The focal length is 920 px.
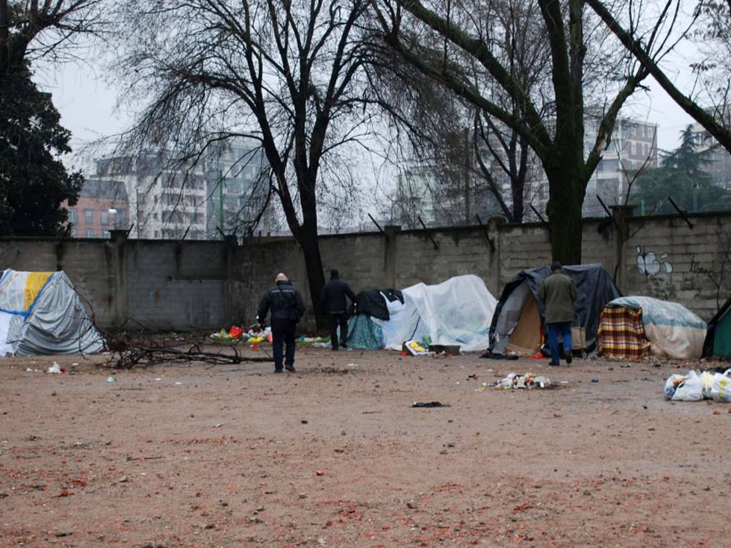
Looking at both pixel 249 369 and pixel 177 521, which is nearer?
pixel 177 521

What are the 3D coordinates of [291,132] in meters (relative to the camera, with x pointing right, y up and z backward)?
(-2.01, 3.85, -25.10)

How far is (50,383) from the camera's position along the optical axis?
14123mm

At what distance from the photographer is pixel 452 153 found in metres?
23.3

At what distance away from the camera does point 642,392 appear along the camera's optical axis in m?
12.0

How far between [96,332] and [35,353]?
1510 mm

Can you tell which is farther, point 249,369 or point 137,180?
point 137,180

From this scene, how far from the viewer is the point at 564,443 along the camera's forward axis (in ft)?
26.7

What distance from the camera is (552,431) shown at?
880 cm

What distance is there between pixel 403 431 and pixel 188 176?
17.8m

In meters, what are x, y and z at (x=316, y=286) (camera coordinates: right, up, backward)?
(-1.39, -0.35, -25.92)

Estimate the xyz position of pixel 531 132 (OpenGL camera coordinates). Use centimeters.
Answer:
(350, 299, -1953)

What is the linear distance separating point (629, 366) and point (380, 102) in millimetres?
10939

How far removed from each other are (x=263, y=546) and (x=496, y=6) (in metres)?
19.1

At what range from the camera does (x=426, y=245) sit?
24.7 m

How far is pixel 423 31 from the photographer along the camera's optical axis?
20.4m

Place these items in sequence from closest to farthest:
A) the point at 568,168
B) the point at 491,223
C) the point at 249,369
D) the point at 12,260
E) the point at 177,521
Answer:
the point at 177,521
the point at 249,369
the point at 568,168
the point at 491,223
the point at 12,260

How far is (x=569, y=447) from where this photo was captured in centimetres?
796

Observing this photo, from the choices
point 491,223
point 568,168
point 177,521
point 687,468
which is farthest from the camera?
point 491,223

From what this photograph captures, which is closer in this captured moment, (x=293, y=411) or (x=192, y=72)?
(x=293, y=411)

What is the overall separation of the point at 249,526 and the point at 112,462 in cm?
239

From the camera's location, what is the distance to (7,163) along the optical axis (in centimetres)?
3077

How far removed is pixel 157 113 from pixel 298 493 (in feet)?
62.5
